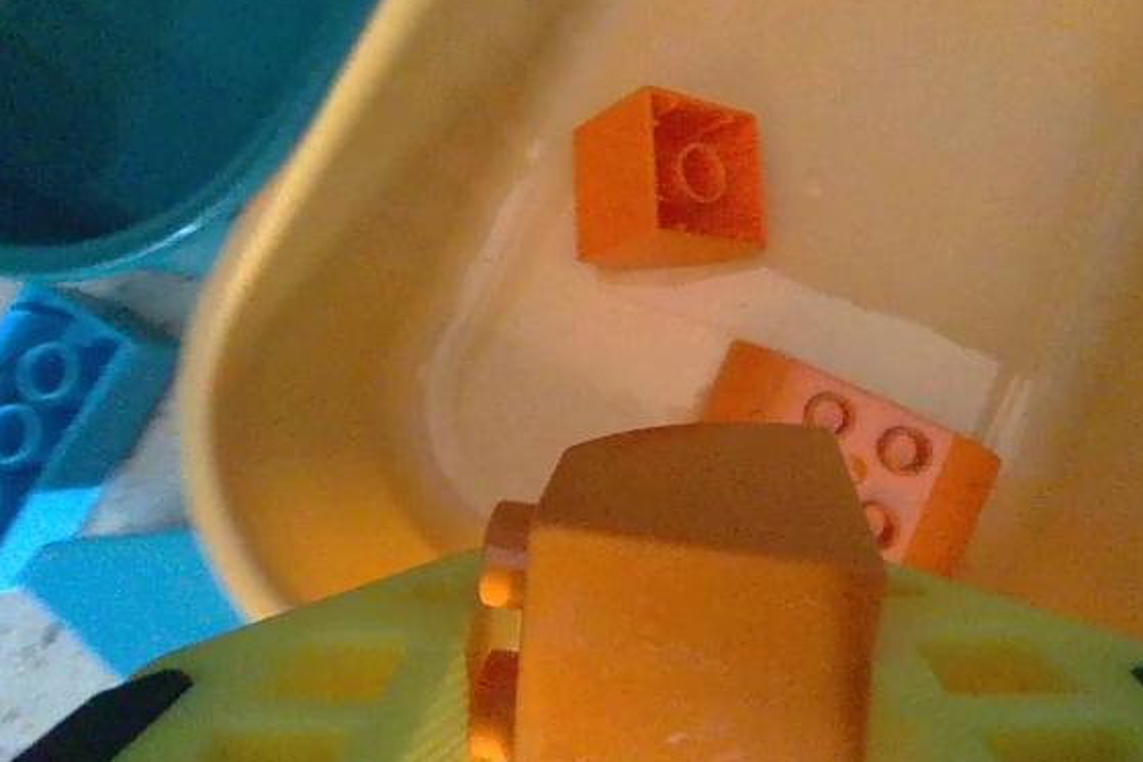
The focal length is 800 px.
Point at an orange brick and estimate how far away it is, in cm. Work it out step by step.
Pixel: (667, 160)
Endpoints: (576, 181), (760, 173)
Span in the image = sqrt((760 - 576)^2 + (181 - 173)^2) = 184 px
Physical span: about 4.1 cm
Depth = focal length * physical span / span in the image = 800 * 4.1 / 184 = 17.8 cm
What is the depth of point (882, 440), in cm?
15.8
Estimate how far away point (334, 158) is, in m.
0.14
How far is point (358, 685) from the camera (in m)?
0.07
